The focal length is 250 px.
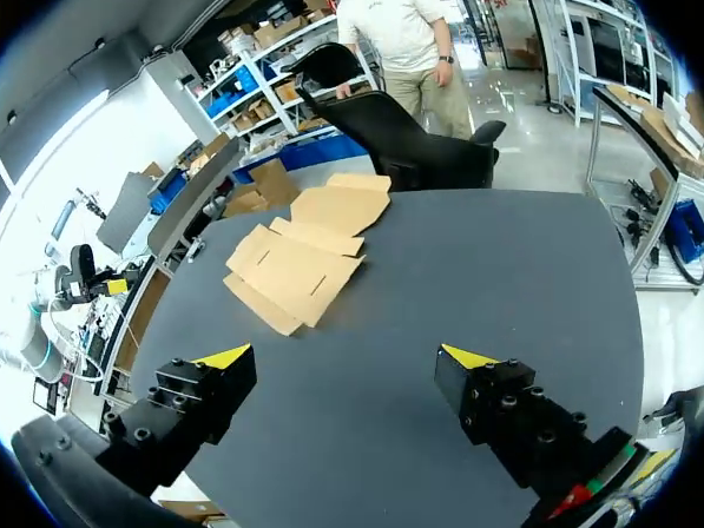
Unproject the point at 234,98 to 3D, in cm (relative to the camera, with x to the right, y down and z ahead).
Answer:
(-148.5, -210.5, 237.5)

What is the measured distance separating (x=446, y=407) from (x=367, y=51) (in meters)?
2.641

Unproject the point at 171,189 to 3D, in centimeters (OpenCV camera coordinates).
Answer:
(-161.8, -67.6, 173.0)

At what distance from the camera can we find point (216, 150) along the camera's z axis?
6.411 ft

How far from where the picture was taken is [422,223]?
0.414m

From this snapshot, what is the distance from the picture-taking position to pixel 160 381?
0.202 ft

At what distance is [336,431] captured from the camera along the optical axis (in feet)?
0.865

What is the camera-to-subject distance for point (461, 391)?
0.082 metres

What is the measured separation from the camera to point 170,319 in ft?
1.889

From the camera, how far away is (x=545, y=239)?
29.4 centimetres

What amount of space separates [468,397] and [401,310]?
0.860 ft

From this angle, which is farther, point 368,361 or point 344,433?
point 368,361

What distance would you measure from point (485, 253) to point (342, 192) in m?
0.355

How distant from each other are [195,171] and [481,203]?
253.1cm

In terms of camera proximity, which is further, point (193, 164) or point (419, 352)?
point (193, 164)

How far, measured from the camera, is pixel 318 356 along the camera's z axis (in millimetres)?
342

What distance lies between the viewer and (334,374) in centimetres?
31.6

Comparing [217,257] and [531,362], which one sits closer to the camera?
[531,362]

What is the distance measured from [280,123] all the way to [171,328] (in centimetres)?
306.6

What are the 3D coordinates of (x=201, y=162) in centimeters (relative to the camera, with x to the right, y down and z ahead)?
(-149.6, -101.7, 199.1)

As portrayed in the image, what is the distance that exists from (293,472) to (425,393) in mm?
211

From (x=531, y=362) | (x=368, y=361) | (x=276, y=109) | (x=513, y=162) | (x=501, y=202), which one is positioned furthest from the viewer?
(x=276, y=109)

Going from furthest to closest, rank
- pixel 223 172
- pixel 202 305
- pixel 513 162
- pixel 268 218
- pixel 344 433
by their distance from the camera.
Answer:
pixel 223 172
pixel 513 162
pixel 268 218
pixel 202 305
pixel 344 433
